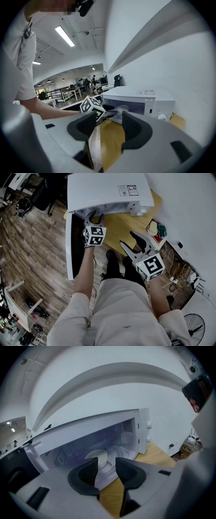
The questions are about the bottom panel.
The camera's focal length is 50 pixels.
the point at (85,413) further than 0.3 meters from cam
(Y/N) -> Y
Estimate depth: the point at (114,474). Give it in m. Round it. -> about 0.17 meters
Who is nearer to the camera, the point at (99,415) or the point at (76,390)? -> the point at (99,415)
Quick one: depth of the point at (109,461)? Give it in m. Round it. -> about 0.23 meters
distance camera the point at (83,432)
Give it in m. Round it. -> about 0.09 meters
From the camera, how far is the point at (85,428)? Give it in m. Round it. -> about 0.09 meters
